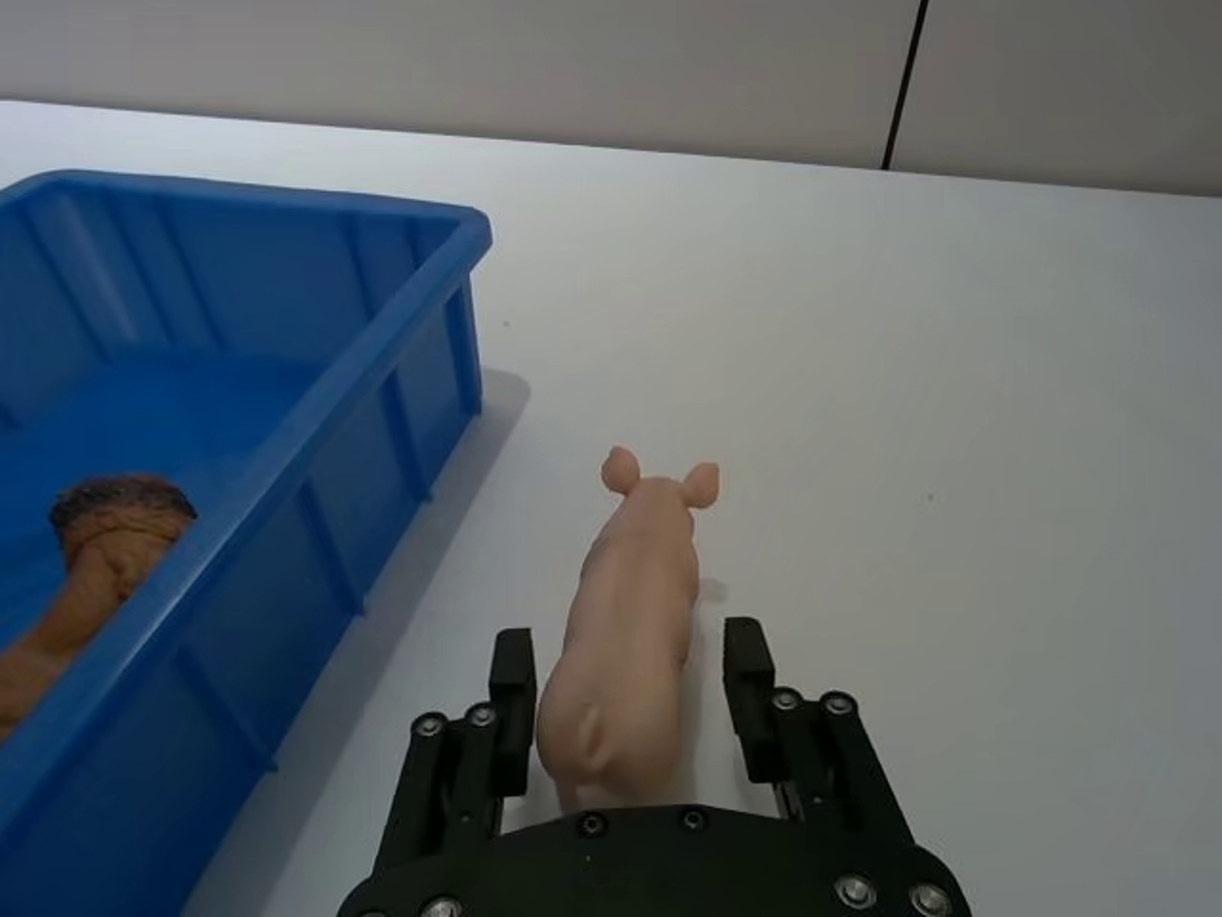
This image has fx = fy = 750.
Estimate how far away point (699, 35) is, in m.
0.431
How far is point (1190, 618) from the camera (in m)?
0.215
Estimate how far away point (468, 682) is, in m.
0.201
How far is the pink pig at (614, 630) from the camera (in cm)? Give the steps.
Actual size ≈ 2.7 cm
Edges: (567, 623), (690, 641)
Apparent size = √((690 − 567)² + (641 − 623)²) = 124 px
Depth = focal length × actual size / apparent size = 750 × 2.7 / 124 = 16.3 cm
